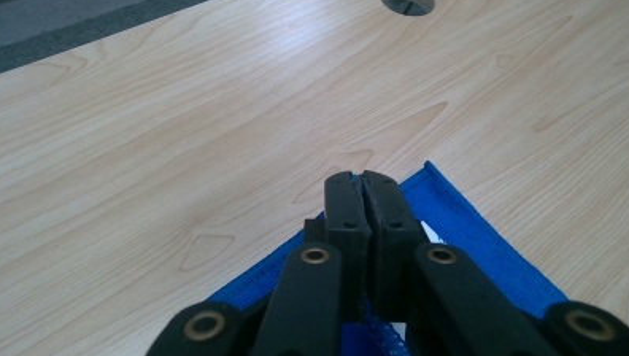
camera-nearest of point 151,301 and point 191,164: Point 151,301.
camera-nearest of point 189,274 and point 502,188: Point 189,274.
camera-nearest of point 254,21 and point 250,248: Point 250,248.
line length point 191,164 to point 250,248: 6.4 cm.
